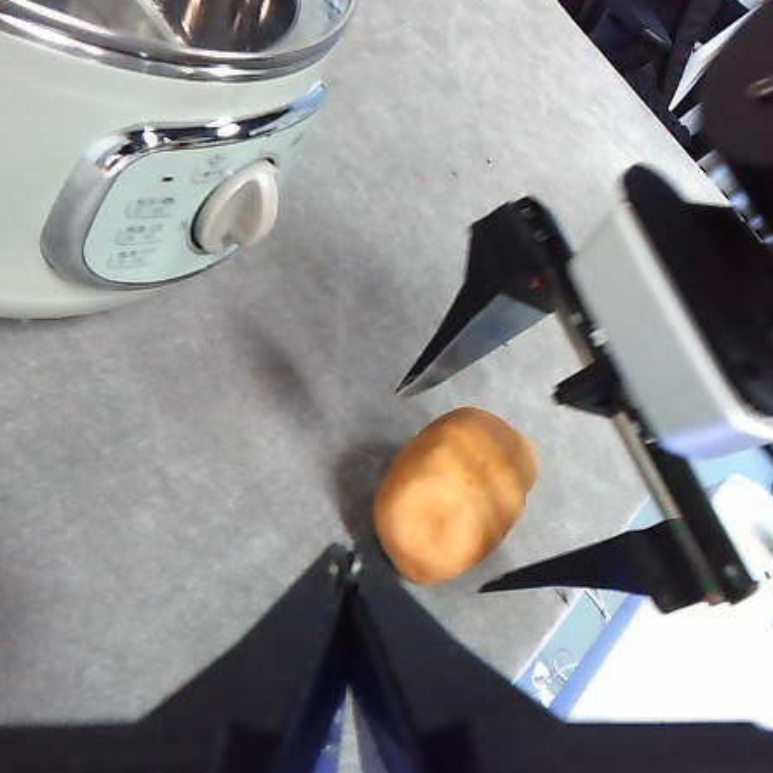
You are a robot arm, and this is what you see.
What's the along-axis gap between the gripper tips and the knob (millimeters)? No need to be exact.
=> 182
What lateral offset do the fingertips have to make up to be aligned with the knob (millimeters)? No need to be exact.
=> left by 40
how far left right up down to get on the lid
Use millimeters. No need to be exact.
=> left by 66, up by 93
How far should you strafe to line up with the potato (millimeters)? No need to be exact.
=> right by 46
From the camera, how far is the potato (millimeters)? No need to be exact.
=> 332
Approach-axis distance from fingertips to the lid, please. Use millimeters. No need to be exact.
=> 115
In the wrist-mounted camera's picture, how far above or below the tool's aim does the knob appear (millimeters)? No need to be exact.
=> up by 37
